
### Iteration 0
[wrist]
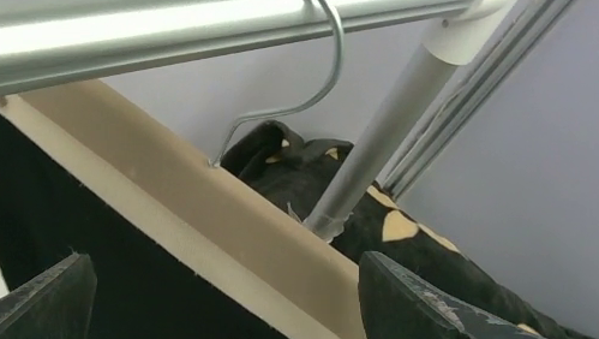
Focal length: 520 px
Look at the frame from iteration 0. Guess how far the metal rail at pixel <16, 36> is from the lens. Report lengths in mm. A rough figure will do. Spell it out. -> ninety-nine millimetres
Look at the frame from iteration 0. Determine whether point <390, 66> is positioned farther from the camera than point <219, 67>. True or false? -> true

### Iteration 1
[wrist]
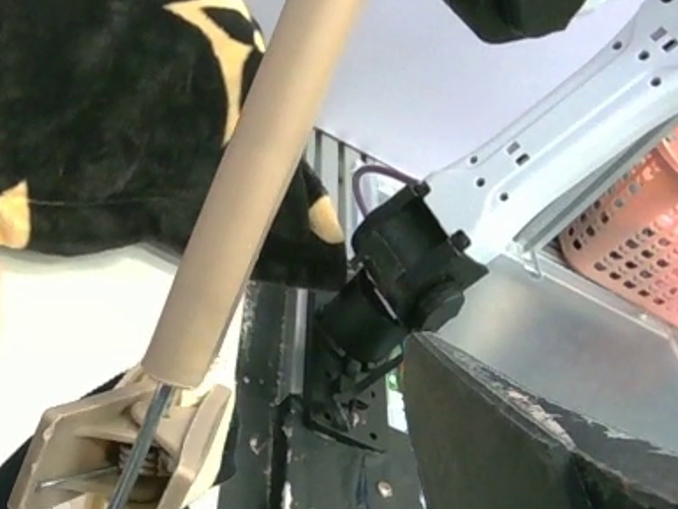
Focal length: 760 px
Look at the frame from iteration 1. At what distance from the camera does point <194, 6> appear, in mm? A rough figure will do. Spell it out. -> four hundred ninety-nine millimetres
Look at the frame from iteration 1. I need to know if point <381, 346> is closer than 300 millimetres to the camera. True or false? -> false
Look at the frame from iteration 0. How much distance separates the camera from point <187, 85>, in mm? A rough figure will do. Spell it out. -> five hundred sixty-seven millimetres
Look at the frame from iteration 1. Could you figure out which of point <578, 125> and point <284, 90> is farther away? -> point <578, 125>
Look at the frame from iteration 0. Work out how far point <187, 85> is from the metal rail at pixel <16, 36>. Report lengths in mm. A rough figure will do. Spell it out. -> four hundred seventy-seven millimetres
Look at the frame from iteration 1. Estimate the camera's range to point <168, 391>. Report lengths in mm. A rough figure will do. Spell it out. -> one hundred thirty-six millimetres
